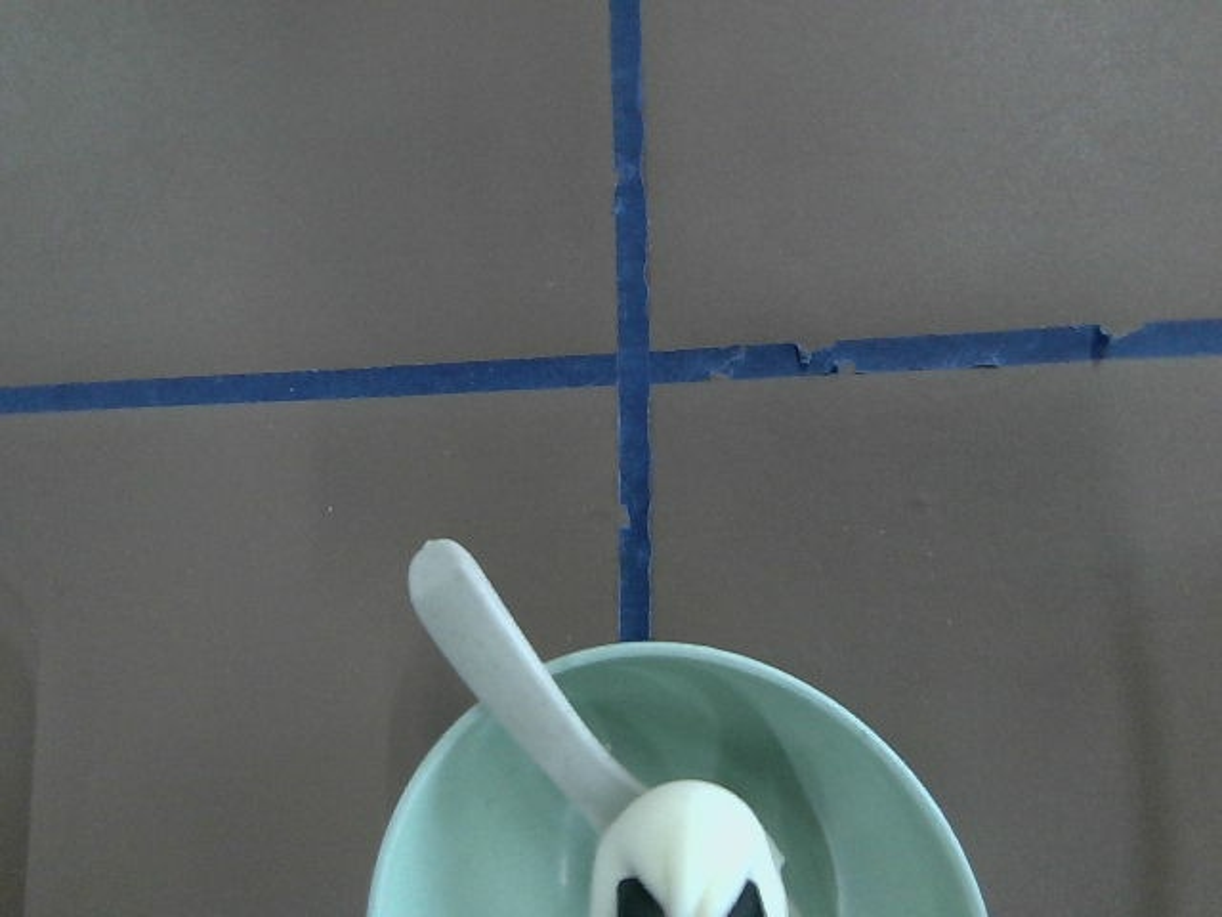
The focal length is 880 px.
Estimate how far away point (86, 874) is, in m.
0.283
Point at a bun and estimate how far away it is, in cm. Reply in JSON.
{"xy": [686, 853], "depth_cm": 17.2}
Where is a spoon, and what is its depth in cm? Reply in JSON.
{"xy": [501, 665], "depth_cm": 20.9}
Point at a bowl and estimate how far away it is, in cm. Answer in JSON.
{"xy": [436, 841], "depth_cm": 21.6}
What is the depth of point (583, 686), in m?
0.213
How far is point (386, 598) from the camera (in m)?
0.271
